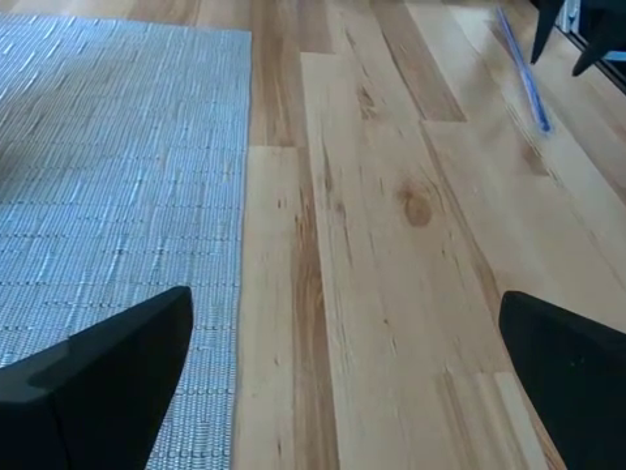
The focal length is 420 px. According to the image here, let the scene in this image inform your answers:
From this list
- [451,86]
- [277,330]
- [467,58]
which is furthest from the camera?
[467,58]

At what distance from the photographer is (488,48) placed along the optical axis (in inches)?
17.74

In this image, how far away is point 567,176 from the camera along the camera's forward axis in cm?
31.3

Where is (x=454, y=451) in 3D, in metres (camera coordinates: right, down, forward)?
(0.060, 0.092, 0.176)

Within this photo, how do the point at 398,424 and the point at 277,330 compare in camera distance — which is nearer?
the point at 398,424

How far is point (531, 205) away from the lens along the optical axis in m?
0.286

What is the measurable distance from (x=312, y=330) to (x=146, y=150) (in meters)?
0.167

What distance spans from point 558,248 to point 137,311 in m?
0.258

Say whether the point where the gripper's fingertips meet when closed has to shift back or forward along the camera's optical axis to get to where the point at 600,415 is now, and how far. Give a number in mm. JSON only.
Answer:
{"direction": "back", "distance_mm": 34}

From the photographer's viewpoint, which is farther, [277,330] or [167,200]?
[167,200]

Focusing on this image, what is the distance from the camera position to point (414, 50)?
427 mm

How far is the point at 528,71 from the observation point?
1.394ft

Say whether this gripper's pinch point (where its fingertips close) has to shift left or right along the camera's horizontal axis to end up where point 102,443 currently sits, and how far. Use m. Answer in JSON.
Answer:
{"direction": "left", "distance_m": 0.046}

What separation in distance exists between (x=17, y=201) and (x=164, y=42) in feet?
0.693

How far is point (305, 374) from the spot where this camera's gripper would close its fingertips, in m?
0.094

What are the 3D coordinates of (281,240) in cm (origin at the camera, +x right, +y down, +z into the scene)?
(-1.8, 0.3, 24.1)

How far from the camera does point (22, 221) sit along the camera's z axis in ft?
0.755

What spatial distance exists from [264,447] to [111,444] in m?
0.111

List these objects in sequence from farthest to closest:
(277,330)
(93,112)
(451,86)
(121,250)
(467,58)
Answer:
1. (467,58)
2. (451,86)
3. (93,112)
4. (121,250)
5. (277,330)

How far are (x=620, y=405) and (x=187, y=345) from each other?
0.291ft

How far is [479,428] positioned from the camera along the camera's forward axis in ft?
0.603

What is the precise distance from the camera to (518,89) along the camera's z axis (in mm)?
397

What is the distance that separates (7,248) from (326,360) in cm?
17.3

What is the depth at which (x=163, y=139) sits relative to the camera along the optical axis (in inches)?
11.40

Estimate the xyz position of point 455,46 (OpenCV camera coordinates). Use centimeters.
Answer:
(15.1, -19.9, 44.4)

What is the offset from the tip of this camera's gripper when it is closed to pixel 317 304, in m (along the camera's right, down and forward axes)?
(-0.009, 0.015, 0.106)
